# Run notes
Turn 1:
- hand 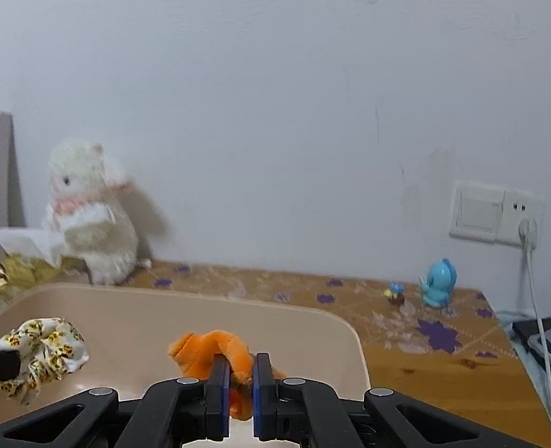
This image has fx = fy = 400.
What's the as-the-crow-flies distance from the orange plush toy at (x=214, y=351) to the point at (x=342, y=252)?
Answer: Estimated: 49 cm.
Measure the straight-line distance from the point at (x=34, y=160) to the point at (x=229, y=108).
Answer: About 37 cm.
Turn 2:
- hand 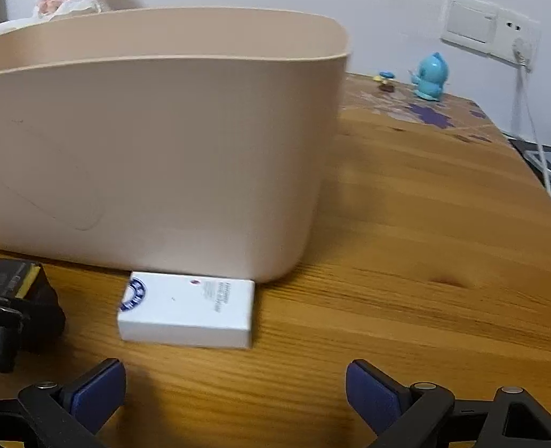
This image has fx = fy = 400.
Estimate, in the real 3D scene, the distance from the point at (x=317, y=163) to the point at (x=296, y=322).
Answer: Estimated: 7 cm.
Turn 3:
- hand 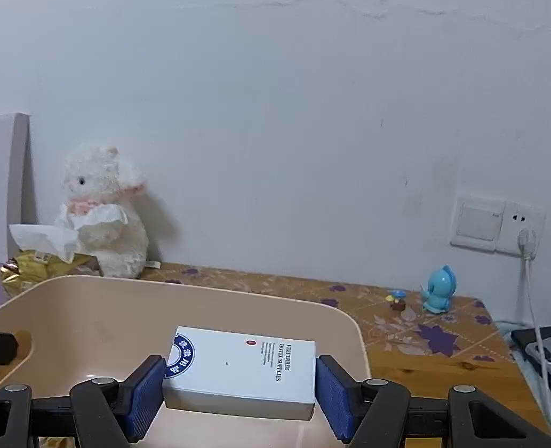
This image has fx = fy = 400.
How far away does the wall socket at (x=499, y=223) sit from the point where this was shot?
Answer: The wall socket at (x=499, y=223) sits about 56 cm away.
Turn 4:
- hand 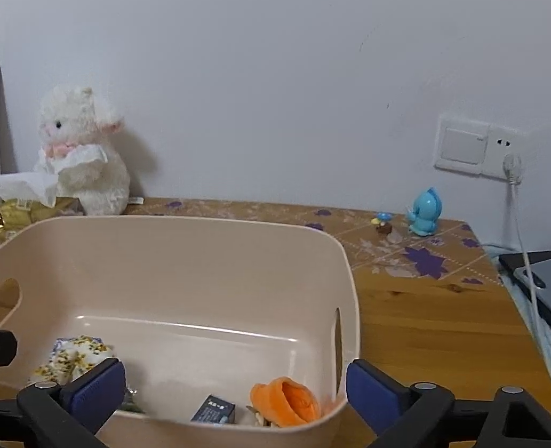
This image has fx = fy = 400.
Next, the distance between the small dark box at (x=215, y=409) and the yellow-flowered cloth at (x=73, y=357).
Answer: About 11 cm, straight-line.
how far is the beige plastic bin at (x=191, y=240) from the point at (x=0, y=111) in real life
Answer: My estimate is 57 cm.
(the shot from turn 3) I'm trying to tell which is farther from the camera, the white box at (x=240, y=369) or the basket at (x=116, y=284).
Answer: The basket, I'd say.
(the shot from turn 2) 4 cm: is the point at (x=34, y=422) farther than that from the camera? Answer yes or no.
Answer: Yes.
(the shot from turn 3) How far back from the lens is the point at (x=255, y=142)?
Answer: About 59 cm.
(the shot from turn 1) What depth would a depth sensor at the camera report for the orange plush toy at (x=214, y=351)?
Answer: The camera is 13 cm from the orange plush toy at (x=214, y=351).
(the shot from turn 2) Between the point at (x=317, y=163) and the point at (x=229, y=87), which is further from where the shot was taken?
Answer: That's the point at (x=317, y=163).
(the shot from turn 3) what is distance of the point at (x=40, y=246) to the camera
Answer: About 49 cm from the camera.
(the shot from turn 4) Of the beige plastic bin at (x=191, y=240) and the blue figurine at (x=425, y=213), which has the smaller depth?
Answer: That's the beige plastic bin.
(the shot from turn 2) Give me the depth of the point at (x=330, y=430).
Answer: It's 14 cm away.
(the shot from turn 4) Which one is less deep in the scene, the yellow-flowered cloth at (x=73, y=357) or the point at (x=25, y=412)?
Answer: The point at (x=25, y=412) is in front.
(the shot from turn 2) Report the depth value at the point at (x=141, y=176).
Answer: Approximately 15 cm.
